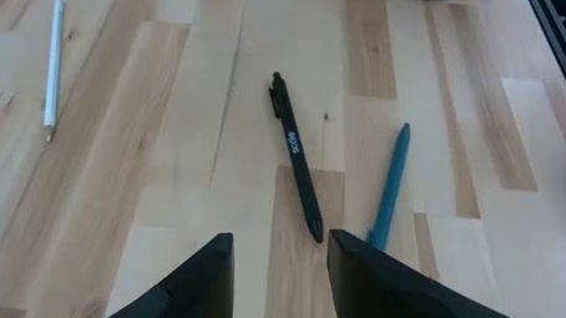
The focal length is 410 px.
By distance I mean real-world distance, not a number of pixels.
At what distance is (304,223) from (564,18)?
0.65 meters

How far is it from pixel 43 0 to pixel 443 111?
1.231ft

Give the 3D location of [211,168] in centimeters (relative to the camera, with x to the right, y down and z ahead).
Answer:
(-5.0, 0.7, 27.7)

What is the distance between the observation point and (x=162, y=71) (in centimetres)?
32.9

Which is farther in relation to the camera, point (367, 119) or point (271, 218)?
point (367, 119)

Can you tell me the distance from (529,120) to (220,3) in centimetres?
28.4

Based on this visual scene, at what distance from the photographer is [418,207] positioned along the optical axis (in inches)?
10.83

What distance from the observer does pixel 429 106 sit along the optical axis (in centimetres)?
33.2

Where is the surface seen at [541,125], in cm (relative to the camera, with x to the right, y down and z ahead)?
(19.7, -2.5, 33.1)

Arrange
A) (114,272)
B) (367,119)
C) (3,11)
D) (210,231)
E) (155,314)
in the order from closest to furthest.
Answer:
(155,314)
(114,272)
(210,231)
(367,119)
(3,11)

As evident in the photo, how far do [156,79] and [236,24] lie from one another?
0.10 m

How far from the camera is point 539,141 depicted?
32.0 cm

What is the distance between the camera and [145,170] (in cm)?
27.1

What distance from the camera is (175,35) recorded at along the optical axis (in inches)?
14.05

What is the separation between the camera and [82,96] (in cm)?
30.5

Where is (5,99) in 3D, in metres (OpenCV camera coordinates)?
(-0.217, -0.047, 0.297)

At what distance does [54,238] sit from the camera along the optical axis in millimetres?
235

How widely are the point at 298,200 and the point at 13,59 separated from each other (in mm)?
268

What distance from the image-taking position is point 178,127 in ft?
0.97

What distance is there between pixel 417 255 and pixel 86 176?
0.22 metres

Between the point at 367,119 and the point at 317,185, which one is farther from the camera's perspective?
the point at 367,119

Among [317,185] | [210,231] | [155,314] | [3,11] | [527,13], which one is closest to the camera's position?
[155,314]

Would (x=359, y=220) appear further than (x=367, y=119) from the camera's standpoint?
No
